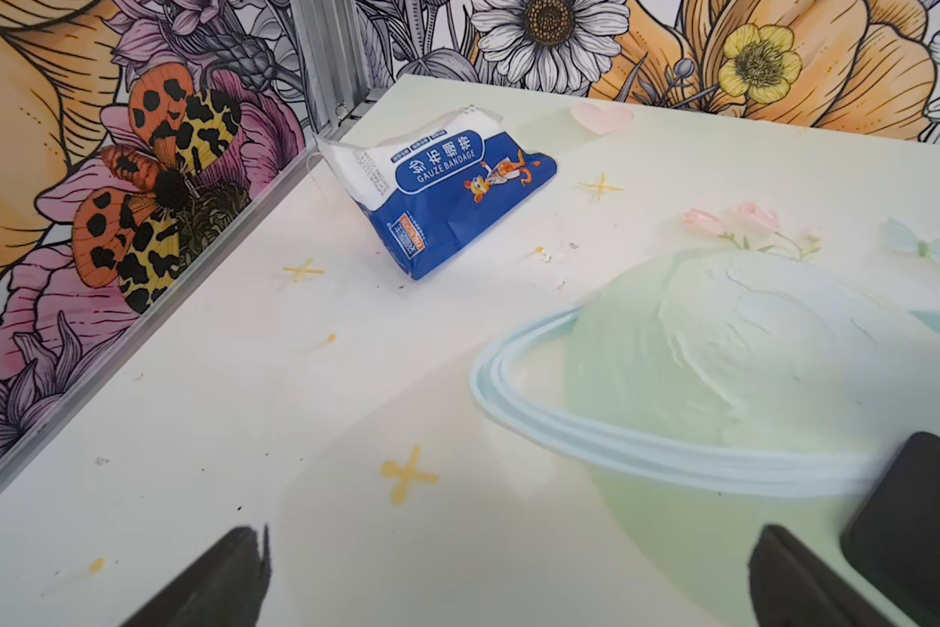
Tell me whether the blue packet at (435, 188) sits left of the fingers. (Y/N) Y
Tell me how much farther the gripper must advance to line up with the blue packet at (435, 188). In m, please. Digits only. 0.215
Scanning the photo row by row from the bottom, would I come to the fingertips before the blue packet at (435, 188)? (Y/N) Y
